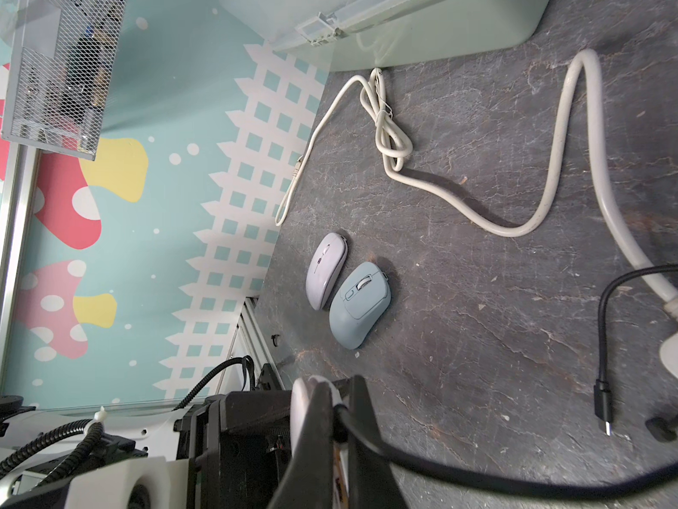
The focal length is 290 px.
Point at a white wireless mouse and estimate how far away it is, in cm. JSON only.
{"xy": [330, 255], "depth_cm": 40.8}
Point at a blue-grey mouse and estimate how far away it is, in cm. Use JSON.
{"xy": [361, 301], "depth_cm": 32.5}
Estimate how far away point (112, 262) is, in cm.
56.1
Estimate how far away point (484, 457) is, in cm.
22.1
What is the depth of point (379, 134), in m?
0.352
